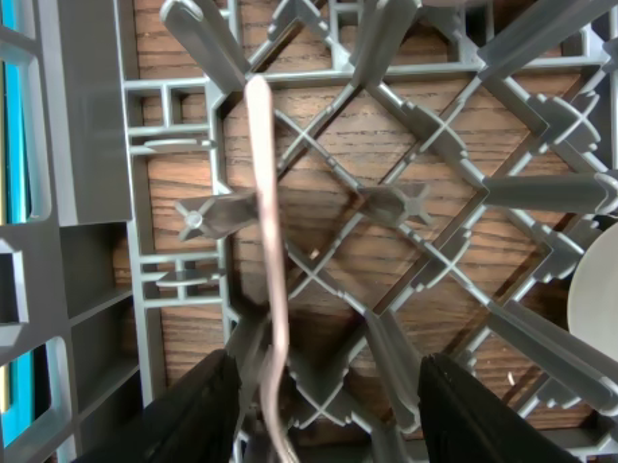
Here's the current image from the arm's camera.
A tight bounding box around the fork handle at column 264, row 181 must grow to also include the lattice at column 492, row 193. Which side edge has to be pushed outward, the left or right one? Right
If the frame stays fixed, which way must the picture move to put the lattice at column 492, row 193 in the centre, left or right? Left
